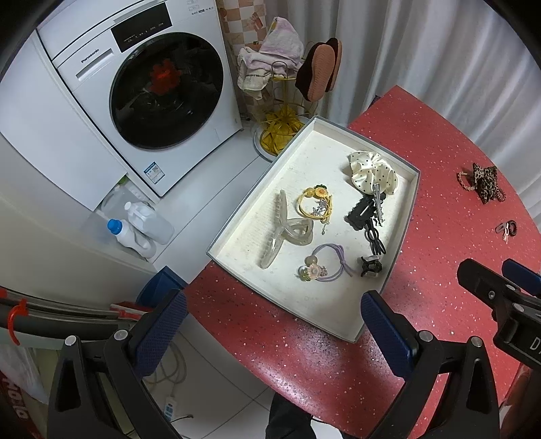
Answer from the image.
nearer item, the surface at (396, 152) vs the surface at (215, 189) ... The surface at (396, 152).
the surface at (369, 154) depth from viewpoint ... 30.2 cm.
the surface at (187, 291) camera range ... 26.3 cm.
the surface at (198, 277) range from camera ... 26.9 cm.
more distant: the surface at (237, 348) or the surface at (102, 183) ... The surface at (102, 183).
